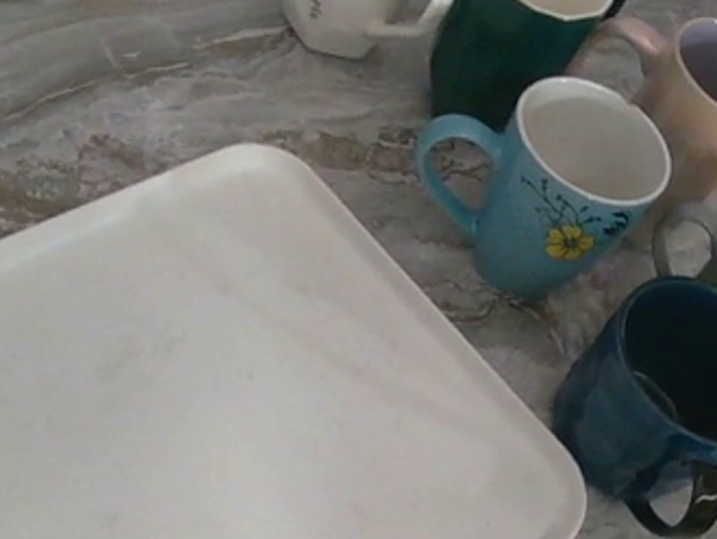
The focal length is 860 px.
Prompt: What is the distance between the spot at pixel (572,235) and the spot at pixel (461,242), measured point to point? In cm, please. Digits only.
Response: 9

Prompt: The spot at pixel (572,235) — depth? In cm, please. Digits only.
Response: 41

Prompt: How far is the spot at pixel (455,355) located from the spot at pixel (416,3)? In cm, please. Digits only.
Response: 27

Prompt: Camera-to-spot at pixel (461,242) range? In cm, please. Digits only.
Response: 49

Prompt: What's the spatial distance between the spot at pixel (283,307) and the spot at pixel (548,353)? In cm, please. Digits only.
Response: 15

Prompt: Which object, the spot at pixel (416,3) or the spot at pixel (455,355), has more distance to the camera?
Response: spot at pixel (416,3)

